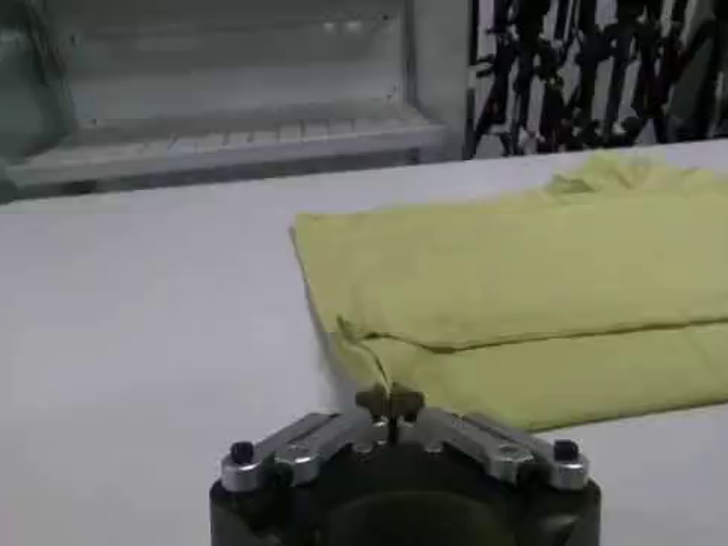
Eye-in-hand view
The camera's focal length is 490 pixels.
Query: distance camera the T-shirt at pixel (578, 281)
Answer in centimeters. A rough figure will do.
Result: About 34 centimeters
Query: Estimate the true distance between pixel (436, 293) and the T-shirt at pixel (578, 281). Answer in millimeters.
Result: About 101 millimeters
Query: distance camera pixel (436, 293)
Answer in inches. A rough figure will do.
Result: About 13 inches
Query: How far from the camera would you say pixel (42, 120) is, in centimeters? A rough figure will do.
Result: About 115 centimeters
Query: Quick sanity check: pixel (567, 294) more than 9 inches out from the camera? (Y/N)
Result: Y
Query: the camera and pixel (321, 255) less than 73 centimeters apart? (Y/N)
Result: Y
